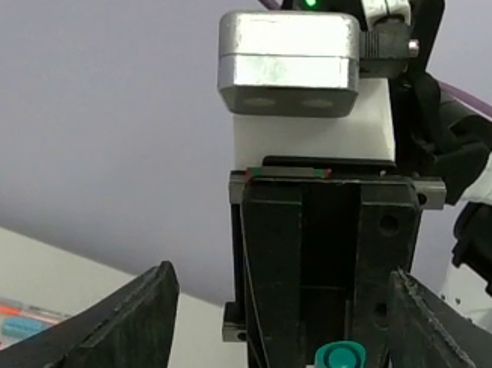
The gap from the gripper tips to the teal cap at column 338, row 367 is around 2.5 centimetres.
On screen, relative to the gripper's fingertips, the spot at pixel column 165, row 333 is lower.
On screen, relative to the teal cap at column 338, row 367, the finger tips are higher.
